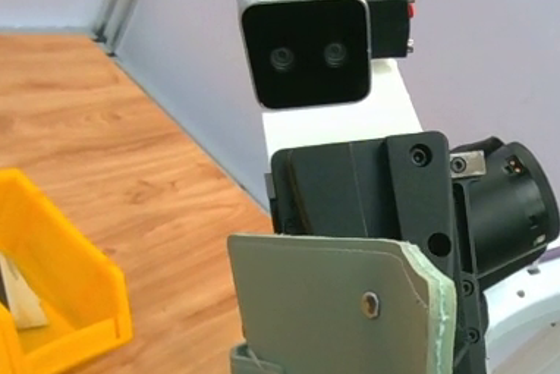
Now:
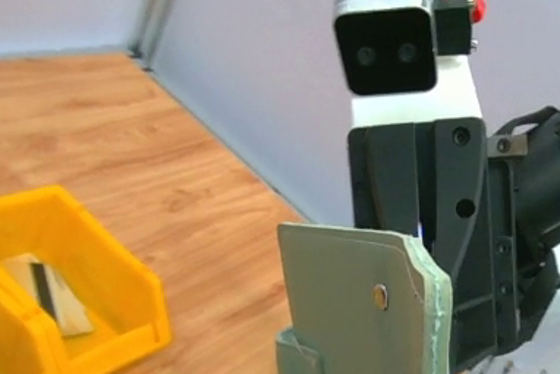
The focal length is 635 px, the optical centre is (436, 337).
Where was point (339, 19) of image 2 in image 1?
moved
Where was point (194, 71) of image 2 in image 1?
[161, 59]
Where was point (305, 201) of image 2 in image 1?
hidden
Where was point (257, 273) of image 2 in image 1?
[223, 271]
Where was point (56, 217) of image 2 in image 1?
[13, 203]
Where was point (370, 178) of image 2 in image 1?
moved
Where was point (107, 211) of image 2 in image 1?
[66, 200]
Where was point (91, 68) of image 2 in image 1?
[52, 49]
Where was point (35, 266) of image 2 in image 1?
out of view
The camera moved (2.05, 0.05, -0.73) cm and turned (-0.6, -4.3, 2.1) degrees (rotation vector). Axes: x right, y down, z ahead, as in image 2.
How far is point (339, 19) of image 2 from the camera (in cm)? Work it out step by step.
Match in image 1: it moved, so can't triangulate
Depth by eye ≈ 25.7 cm
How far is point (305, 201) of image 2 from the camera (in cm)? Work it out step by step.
Match in image 1: hidden, so can't triangulate
Depth by eye ≈ 102.4 cm
